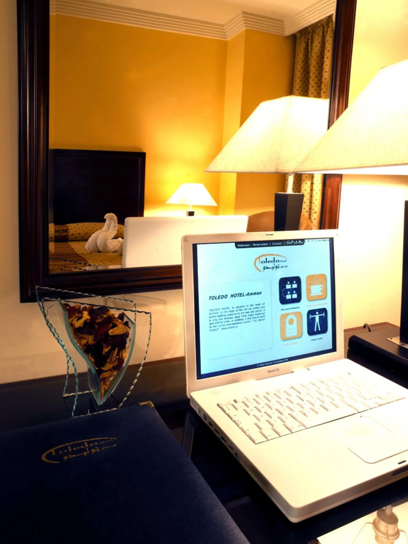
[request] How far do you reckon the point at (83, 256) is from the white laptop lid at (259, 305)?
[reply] around 31.0 centimetres
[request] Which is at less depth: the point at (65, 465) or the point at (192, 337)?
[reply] the point at (65, 465)
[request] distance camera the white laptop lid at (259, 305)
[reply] around 113.6 centimetres
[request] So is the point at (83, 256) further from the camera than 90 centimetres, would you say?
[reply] yes
